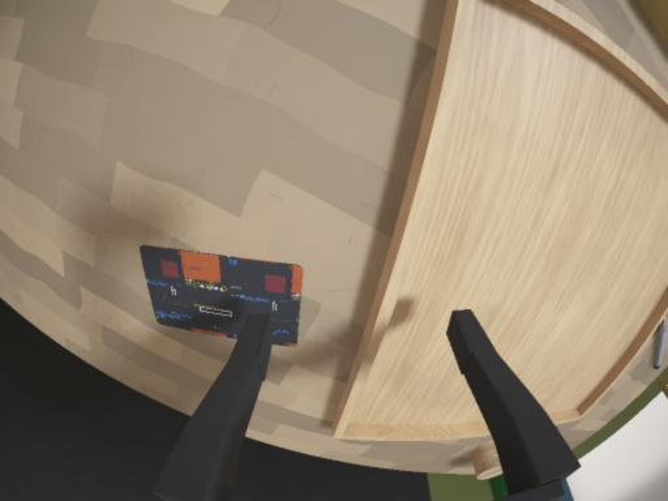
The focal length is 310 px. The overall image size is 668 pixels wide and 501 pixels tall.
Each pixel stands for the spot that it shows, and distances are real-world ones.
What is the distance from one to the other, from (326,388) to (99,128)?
195 millimetres

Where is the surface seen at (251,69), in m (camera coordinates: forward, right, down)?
(0.098, -0.031, -0.068)

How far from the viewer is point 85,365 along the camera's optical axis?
384 millimetres

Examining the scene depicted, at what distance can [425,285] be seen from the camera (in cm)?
14.0

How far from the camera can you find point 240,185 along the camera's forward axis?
0.12 meters

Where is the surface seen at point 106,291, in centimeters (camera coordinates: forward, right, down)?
(15.1, -13.9, 2.5)

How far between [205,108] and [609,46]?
0.568 feet

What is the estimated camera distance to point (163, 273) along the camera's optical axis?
0.464 ft

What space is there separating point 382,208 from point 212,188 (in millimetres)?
73

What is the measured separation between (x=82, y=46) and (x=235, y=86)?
0.09 m

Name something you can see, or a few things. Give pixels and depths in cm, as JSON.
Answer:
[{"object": "cylinder", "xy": [485, 461], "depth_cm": 22.0}, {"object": "pen", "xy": [659, 345], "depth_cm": 17.4}, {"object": "tray", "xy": [519, 225], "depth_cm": 12.4}, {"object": "card", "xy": [222, 292], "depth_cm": 14.6}]

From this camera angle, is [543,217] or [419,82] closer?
[419,82]

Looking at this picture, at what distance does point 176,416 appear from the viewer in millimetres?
422

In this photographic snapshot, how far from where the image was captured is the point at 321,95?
0.10 metres

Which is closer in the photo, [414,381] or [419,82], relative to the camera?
[419,82]

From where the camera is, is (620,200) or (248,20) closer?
(248,20)

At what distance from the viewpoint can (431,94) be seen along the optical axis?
0.10 meters

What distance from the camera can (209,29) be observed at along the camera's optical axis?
0.09m
